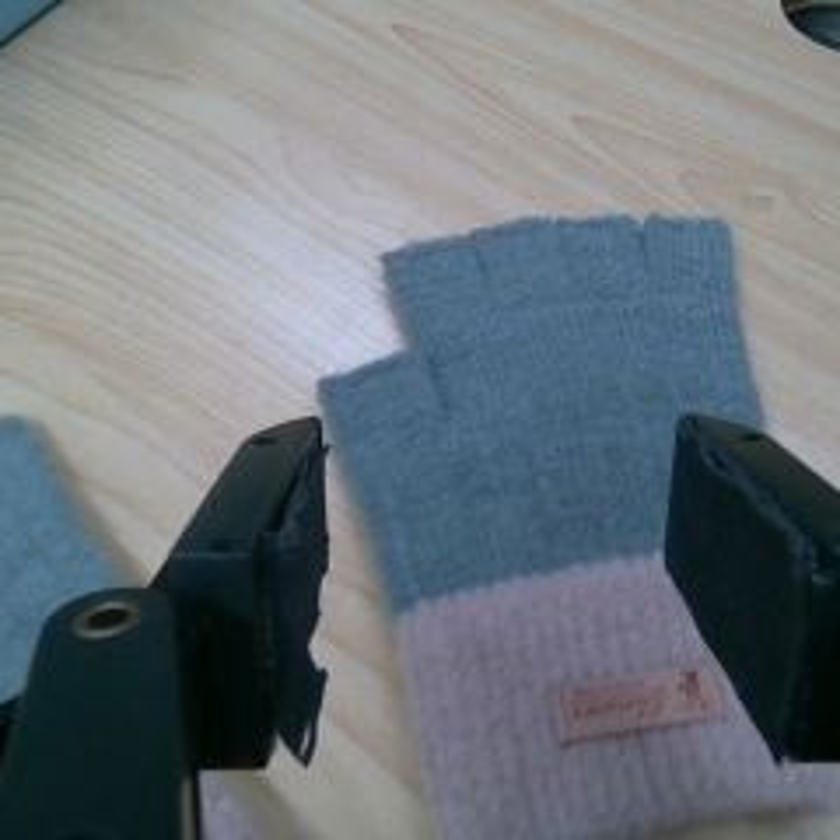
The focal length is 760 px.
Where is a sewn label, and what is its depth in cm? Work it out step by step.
Location: (663, 698)
Edges: (558, 715), (714, 690)
Apparent size = sqrt((714 - 558)^2 + (715 - 690)^2) = 158 px
Actual size ≈ 3.0 cm
Depth = focal length * actual size / apparent size = 760 * 3.0 / 158 = 14.4 cm
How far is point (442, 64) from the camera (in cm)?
25.6
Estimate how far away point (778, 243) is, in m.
0.216
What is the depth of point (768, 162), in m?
0.229
